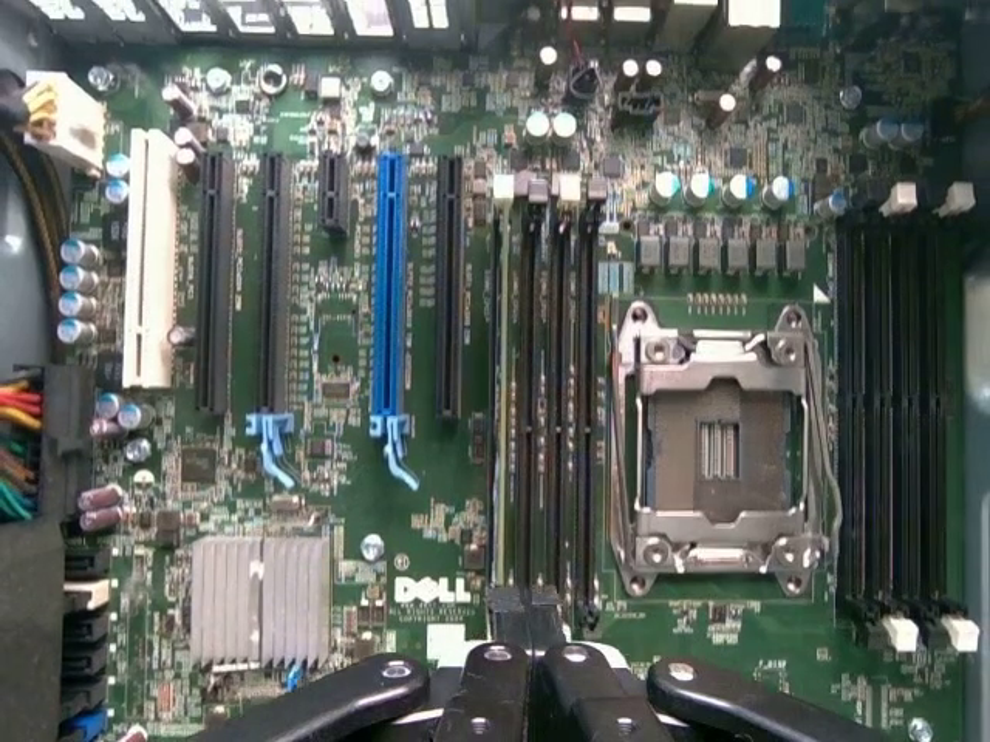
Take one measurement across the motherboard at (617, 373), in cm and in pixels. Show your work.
True span ≈ 30.9 cm
Endpoints: (96, 377), (958, 372)
Span in the image = √((958 − 96)² + (377 − 372)²) = 862 px
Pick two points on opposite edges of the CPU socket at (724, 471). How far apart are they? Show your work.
True span ≈ 8.5 cm
Endpoints: (723, 572), (726, 330)
Span in the image = √((726 − 723)² + (572 − 330)²) = 242 px
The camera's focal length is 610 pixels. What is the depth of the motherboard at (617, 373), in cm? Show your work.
Depth = focal length × true span / span in the image = 610 × 30.9 / 862 = 21.9 cm
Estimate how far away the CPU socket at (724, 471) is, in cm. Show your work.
Depth = focal length × true span / span in the image = 610 × 8.5 / 242 = 21.4 cm
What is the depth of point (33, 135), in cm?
19.1
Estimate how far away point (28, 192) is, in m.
0.203
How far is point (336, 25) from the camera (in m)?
0.208
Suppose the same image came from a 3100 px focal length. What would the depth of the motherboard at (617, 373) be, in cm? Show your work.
Depth = focal length × true span / span in the image = 3100 × 30.9 / 862 = 111.1 cm
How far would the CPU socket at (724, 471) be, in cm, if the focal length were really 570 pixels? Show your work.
Depth = focal length × true span / span in the image = 570 × 8.5 / 242 = 20.0 cm
